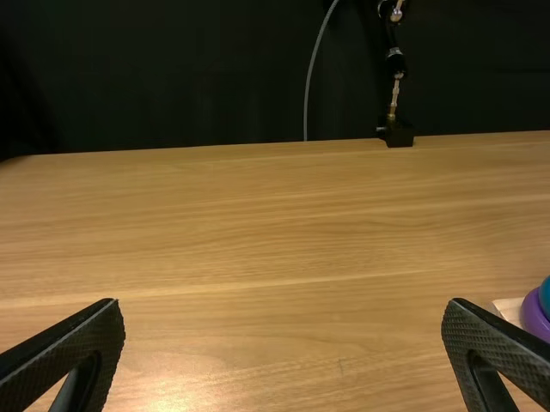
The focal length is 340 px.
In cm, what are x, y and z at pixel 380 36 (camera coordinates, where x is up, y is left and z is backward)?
(31.1, -18.9, -61.6)

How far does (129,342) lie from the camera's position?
262 mm

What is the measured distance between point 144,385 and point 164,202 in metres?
0.250

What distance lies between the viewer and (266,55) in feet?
2.024

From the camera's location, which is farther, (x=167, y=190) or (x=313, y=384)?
(x=167, y=190)

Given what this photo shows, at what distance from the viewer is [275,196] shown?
1.479 ft

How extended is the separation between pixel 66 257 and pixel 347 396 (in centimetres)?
30.5

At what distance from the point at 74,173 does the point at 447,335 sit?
1.852 ft

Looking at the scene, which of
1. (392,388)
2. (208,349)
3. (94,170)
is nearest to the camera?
(392,388)

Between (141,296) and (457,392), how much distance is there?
260mm

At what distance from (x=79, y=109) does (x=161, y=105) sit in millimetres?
156

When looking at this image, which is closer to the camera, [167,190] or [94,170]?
[167,190]

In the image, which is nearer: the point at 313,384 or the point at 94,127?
the point at 313,384

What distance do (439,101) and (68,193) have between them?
69.6 centimetres

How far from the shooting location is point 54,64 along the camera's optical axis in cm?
59.5

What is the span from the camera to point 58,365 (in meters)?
0.060

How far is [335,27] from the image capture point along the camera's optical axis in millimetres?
603

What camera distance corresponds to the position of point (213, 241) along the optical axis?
368mm

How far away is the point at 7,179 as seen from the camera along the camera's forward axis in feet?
1.637

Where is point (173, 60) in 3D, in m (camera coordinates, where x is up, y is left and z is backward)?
(0.262, 0.191, -0.608)

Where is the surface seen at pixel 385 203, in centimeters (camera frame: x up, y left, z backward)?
(0.1, -13.7, -43.0)

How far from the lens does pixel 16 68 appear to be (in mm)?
594

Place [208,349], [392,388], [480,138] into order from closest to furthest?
[392,388] < [208,349] < [480,138]
